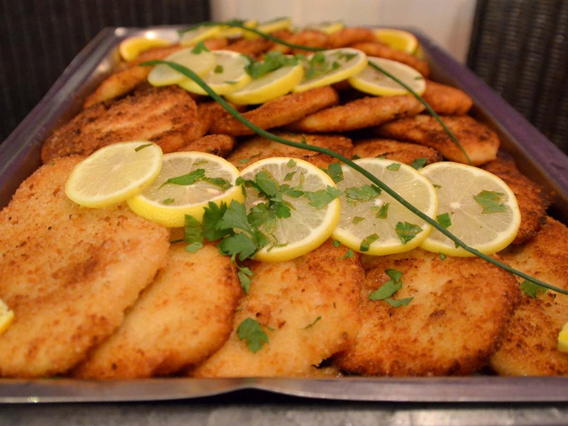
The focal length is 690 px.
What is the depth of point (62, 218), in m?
0.38
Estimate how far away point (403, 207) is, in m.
0.37
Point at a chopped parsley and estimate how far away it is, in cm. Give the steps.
Pixel: (490, 201)
Opposite edges: (474, 195), (506, 209)
Apparent span = sqrt((506 - 474)**2 + (209 - 195)**2) = 35 px
True span ~ 1.9 cm
Distance from the camera = focal length * true span / apparent span = 690 * 1.9 / 35 = 37.5 cm
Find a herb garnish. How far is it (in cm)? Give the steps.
Pixel: (390, 290)
Opposite edges: (387, 303), (395, 269)
Apparent span = sqrt((395 - 387)**2 + (303 - 269)**2) = 35 px
True span ~ 1.8 cm
Distance from the camera = focal length * true span / apparent span = 690 * 1.8 / 35 = 35.5 cm
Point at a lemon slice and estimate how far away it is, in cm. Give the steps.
Pixel: (187, 188)
Opposite edges: (132, 210), (236, 169)
Apparent span = sqrt((236 - 132)**2 + (210 - 169)**2) = 112 px
True span ~ 5.8 cm
Distance from the camera = focal length * true span / apparent span = 690 * 5.8 / 112 = 35.7 cm
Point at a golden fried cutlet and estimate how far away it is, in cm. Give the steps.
Pixel: (431, 316)
Opposite edges: (336, 359), (516, 287)
Apparent span = sqrt((516 - 336)**2 + (359 - 287)**2) = 194 px
True span ~ 9.7 cm
Distance from the camera = focal length * true span / apparent span = 690 * 9.7 / 194 = 34.5 cm
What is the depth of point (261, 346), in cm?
33.0
